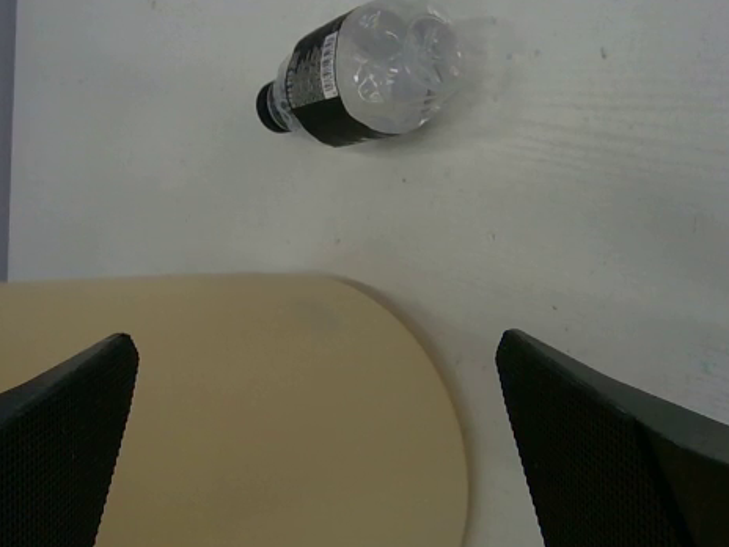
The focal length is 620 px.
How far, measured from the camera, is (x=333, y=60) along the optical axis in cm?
27.9

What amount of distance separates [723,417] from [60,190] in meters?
0.61

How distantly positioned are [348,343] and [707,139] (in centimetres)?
17.1

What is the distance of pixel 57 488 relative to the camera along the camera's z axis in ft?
0.33

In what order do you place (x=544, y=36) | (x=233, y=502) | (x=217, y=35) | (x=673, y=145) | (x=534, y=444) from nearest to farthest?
1. (x=534, y=444)
2. (x=233, y=502)
3. (x=673, y=145)
4. (x=544, y=36)
5. (x=217, y=35)

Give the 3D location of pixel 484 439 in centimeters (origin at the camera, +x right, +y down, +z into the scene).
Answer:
(5.9, 8.2, 31.5)

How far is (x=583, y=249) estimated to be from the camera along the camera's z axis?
0.28 m

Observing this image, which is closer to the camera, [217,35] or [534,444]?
[534,444]

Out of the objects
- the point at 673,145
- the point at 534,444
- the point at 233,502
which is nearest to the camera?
the point at 534,444

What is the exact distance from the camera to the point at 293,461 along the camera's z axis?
0.787 ft

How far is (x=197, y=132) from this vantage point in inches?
17.88

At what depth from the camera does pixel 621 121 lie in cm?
26.0

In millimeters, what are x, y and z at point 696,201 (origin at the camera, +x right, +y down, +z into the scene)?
(128, -28, 245)

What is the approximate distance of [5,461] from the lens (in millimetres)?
84

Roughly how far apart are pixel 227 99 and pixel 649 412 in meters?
0.39

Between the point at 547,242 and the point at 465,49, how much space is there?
0.340 feet

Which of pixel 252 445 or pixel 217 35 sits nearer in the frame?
pixel 252 445

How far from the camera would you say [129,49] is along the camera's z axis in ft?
1.68

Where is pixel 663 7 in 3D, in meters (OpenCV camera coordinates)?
(0.118, -0.105, 0.246)

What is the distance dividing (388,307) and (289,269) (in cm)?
8.3

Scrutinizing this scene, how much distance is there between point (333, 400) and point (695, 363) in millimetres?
145

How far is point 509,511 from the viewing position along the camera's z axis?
30.9 cm

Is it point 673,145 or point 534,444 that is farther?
point 673,145
